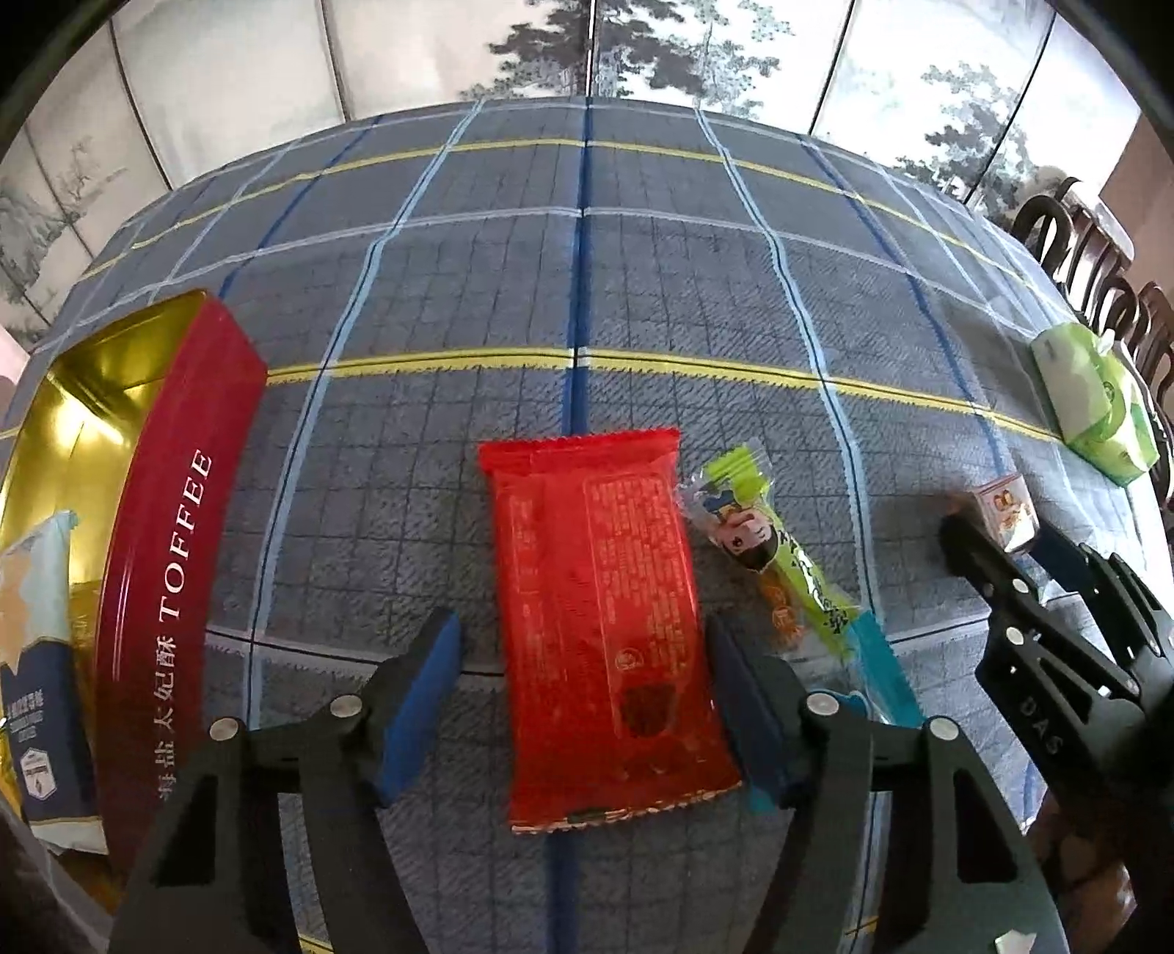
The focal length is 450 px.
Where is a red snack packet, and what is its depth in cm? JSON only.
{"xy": [617, 726], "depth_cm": 10.2}
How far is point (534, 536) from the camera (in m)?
0.122
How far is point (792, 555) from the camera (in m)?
0.118
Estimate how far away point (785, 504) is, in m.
0.143
